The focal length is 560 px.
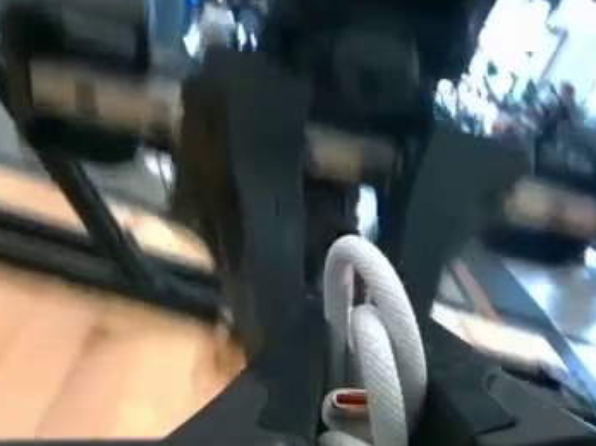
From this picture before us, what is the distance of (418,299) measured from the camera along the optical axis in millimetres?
123

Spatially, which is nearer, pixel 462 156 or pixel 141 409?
pixel 462 156

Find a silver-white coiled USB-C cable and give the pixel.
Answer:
(371, 326)

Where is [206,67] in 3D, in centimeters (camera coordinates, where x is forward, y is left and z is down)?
(13.3, 2.2, -3.7)

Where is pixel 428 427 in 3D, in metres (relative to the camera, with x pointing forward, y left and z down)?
(0.077, -0.018, 0.028)

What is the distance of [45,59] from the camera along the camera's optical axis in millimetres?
147

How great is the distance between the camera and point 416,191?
0.135 m

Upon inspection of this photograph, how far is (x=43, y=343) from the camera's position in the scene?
43.9 centimetres

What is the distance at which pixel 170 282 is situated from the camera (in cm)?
54.4

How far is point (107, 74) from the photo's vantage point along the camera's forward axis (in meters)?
0.151

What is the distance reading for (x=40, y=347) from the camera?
43.6 cm

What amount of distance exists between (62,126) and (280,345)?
0.115 m

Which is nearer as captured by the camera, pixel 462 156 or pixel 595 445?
pixel 595 445

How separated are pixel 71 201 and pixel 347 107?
15.63 inches

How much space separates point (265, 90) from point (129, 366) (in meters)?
0.371

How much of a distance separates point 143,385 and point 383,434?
39.7 centimetres

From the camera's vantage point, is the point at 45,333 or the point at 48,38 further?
the point at 45,333

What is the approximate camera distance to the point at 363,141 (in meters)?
0.159
